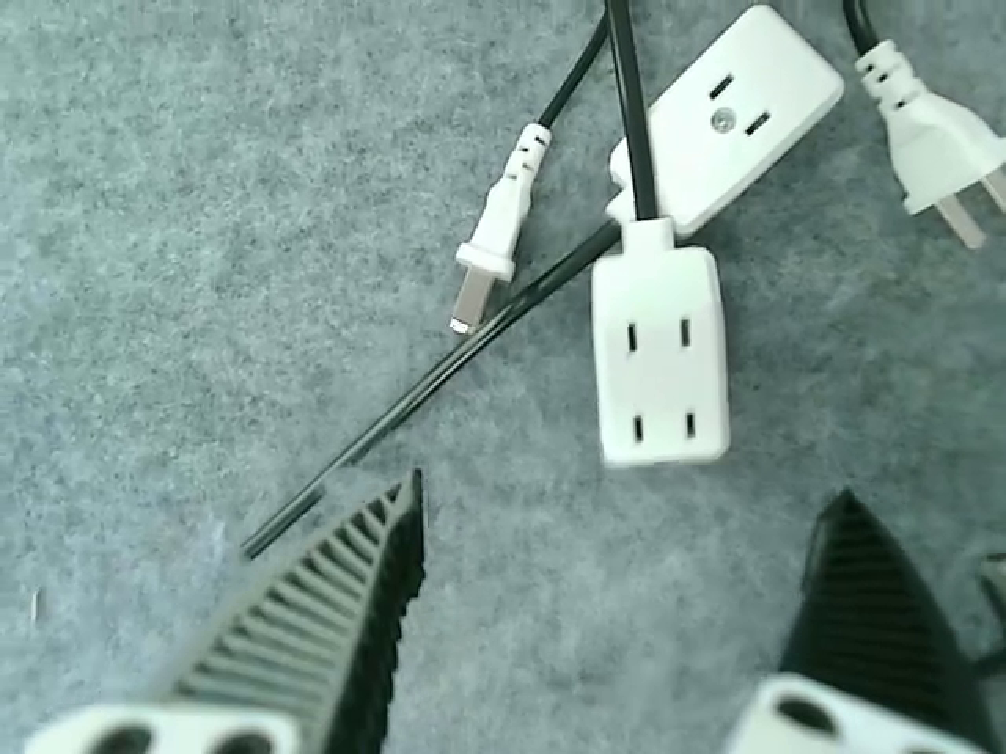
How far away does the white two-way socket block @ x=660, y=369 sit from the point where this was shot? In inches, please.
6.4
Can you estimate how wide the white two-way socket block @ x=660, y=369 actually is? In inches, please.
1.2
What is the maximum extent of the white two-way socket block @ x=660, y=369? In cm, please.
5.6
